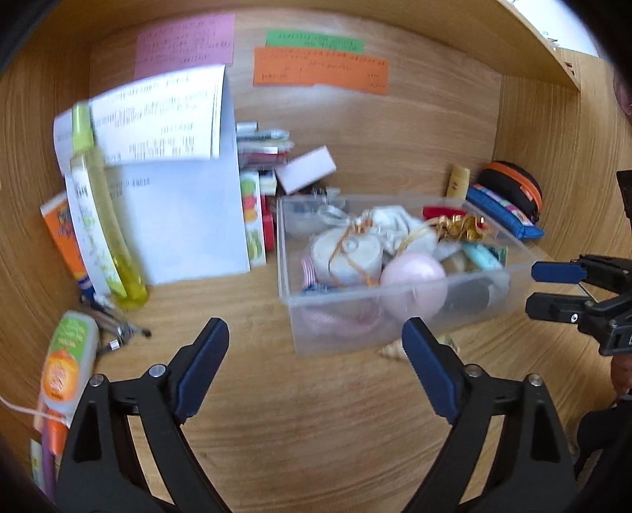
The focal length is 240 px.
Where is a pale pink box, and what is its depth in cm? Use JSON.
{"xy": [306, 168], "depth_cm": 28.5}
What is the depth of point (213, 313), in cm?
21.7
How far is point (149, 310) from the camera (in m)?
0.21
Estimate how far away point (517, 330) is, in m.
0.19
